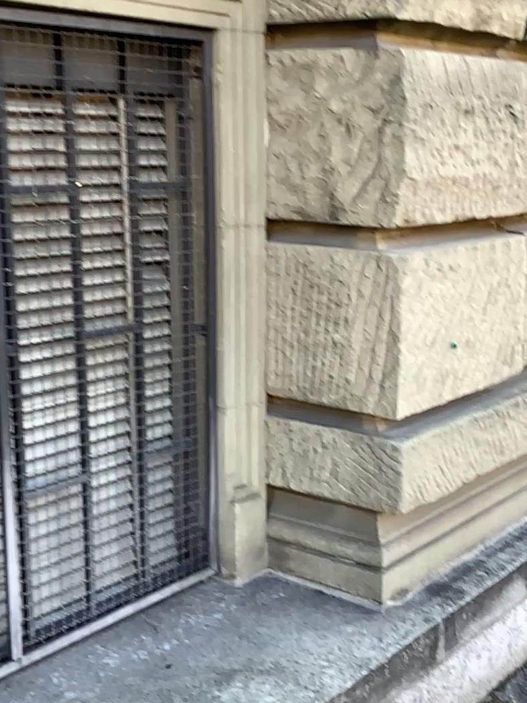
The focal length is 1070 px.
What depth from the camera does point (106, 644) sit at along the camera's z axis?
2732 millimetres

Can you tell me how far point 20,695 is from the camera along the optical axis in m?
2.48

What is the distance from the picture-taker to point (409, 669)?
2.84 metres

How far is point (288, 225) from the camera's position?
288 cm

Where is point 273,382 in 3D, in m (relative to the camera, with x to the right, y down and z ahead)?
(0.03, 0.09, 3.00)

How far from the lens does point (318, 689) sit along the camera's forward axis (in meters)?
2.52

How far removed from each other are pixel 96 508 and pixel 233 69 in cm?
122

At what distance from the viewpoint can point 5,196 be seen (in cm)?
256

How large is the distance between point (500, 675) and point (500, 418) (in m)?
0.78

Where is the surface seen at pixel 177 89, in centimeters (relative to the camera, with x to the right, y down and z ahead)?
(-22, -68, 281)

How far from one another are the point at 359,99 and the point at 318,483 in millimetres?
1039

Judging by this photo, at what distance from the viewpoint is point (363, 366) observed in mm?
2818

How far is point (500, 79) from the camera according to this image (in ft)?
9.98

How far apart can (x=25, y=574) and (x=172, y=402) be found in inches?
23.4

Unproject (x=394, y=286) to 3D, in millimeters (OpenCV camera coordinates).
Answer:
(343, -170, 2786)

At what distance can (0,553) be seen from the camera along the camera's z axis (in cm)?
267

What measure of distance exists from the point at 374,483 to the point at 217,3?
1310 millimetres
